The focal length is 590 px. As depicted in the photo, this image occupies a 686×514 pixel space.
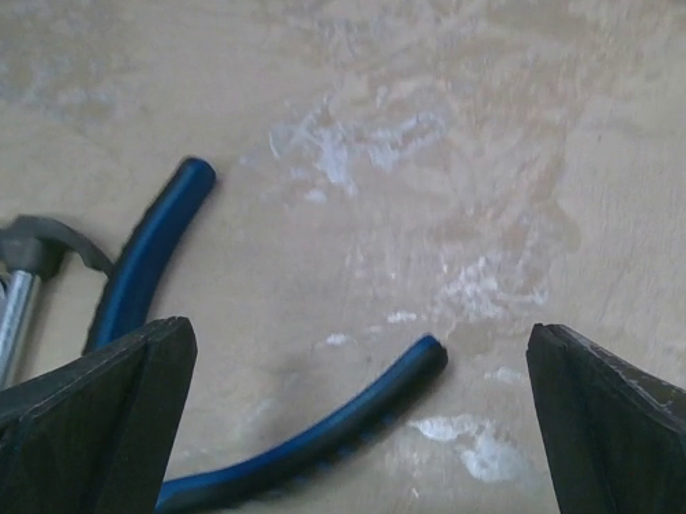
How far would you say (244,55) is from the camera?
24.5cm

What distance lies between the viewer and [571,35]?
0.683 feet

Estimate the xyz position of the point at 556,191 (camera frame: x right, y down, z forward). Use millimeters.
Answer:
(71, -22, 190)

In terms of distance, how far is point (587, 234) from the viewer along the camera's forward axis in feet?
0.599

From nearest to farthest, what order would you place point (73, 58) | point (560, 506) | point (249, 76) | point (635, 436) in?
point (635, 436) → point (560, 506) → point (249, 76) → point (73, 58)

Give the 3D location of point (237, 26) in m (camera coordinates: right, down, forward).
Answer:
(-0.044, -0.098, 0.251)

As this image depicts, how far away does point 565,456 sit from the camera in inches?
4.65

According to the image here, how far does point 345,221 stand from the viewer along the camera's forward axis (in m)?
0.207

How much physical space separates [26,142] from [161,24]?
0.076 metres

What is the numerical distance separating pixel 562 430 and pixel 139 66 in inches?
8.84

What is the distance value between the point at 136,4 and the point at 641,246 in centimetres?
23.7

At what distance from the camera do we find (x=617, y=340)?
170mm

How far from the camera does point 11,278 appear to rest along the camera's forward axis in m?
0.220

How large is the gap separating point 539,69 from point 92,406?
18.0 centimetres

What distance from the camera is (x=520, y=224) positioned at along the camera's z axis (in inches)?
7.47

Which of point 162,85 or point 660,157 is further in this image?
point 162,85

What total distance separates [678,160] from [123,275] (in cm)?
18.7

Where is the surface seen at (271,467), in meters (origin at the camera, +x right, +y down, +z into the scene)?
(-0.019, 0.058, 0.166)

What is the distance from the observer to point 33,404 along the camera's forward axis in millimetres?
93

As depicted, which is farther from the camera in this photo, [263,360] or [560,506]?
[263,360]

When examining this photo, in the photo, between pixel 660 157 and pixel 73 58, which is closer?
pixel 660 157

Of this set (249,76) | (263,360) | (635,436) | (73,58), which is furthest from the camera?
(73,58)

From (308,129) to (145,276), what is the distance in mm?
79
